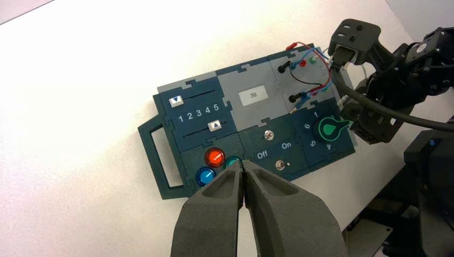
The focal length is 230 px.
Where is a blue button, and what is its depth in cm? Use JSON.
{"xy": [205, 174], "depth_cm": 35.6}
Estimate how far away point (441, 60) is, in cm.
23.9
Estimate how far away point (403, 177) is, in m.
0.512
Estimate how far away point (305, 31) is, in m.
0.534
